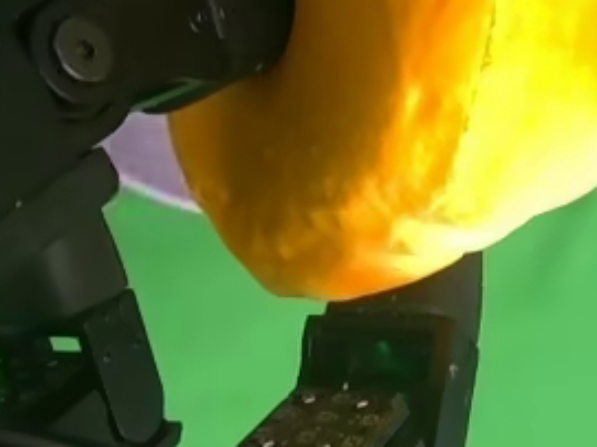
1. Report the depth value at the surface at (117,7). Answer in cm.
Estimated at 8.2 cm.
2. Is the distance from the camera to the surface at (391,410) greater than the distance to the surface at (36,300)? Yes or no?
yes
3. Please determine how far apart the surface at (142,276) and the surface at (294,415) are. Answer in cm.
Around 14.4 cm, point to point.
4. I want the one farther from the camera, the surface at (106,84) or the surface at (142,276).
The more distant is the surface at (142,276).
5. Using depth, how far is the surface at (443,293) from the surface at (106,84)? Answer in cm.
About 5.8 cm.
